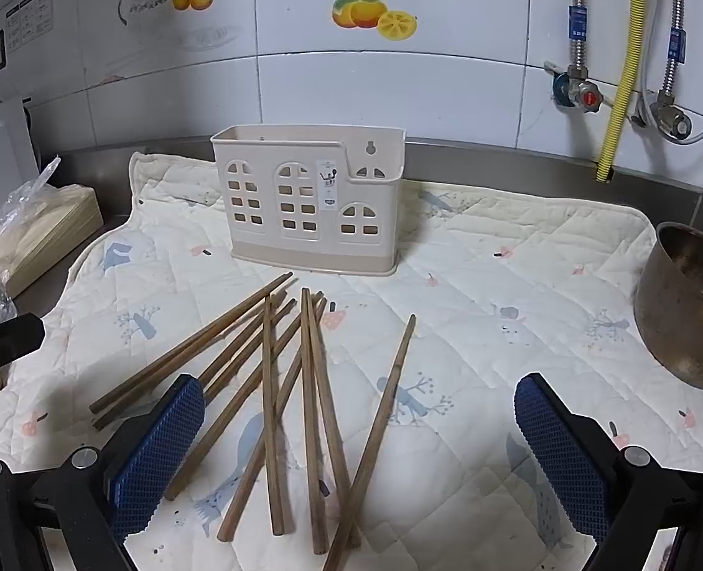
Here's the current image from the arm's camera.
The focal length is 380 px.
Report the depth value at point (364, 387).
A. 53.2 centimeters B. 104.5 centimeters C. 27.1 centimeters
C
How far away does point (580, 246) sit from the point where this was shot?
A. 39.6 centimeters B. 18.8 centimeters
A
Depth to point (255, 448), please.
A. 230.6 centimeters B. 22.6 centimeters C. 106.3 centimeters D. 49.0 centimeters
B
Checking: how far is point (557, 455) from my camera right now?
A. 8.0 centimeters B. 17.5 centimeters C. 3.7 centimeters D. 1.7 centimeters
A
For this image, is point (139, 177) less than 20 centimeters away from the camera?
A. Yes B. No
B
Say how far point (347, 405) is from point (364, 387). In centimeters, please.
2.0 centimeters.
